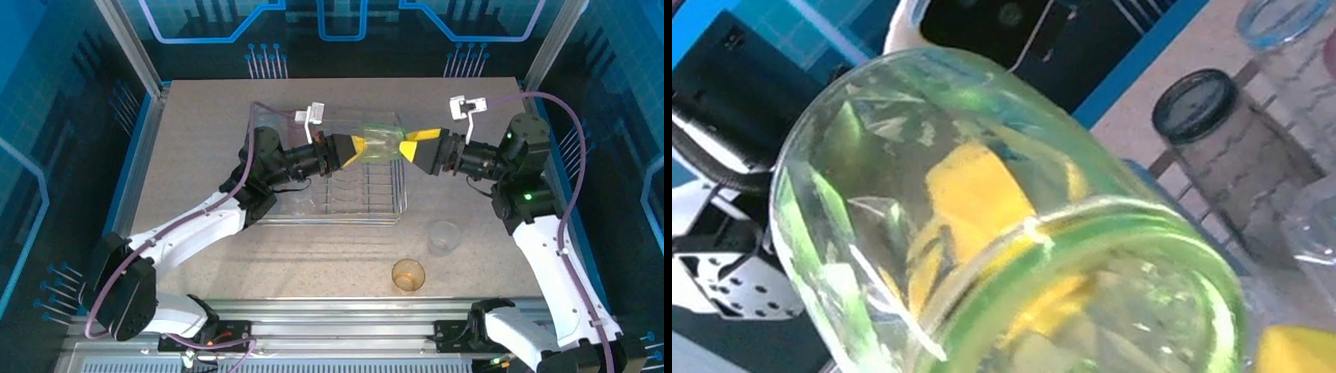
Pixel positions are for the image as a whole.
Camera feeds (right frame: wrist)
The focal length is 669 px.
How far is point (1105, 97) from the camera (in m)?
0.875
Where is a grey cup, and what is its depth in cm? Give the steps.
Location: (1202, 109)
Edges: (1205, 198), (1287, 134)
Apparent size = √((1287 − 1205)² + (198 − 134)²) = 104 px
Real size ≈ 6.7 cm
Distance = focal length × real size / apparent size = 669 × 6.7 / 104 = 43.1 cm
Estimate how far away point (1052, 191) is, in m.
0.099
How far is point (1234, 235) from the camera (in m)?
0.473
